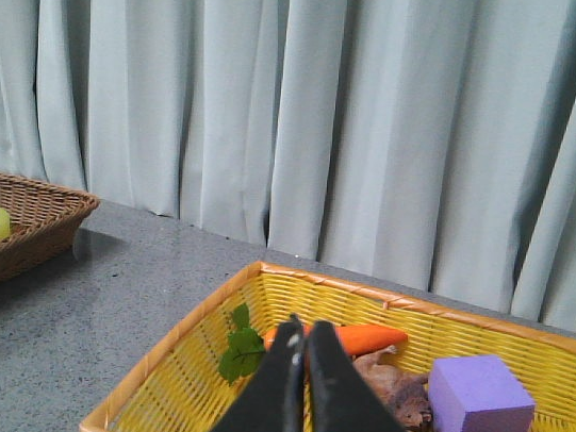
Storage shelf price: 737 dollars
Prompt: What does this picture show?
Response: A dark gripper reaches over a yellow-lined basket holding a carrot-like item, a purple block and brownish objects, with another basket to the left and a grey curtain behind.

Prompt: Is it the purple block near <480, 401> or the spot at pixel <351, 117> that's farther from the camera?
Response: spot at pixel <351, 117>

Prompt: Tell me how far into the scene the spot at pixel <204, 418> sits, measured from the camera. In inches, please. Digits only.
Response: 16.8

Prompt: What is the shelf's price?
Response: 737 dollars

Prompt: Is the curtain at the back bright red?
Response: No, it's pale grey.

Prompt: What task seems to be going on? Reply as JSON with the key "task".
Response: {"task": "picking up or placing items in a basket"}

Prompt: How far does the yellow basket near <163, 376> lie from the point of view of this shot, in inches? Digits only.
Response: 16.0

